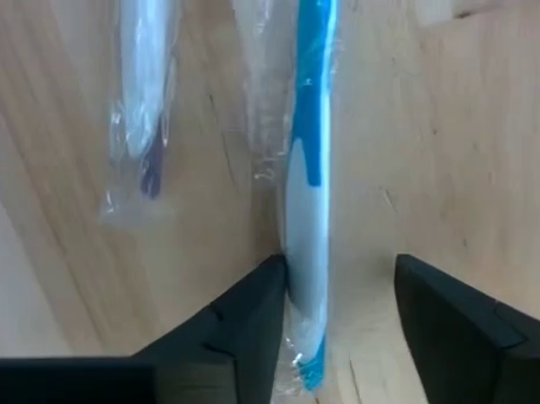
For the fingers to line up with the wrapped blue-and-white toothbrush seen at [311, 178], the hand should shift 10 mm left.
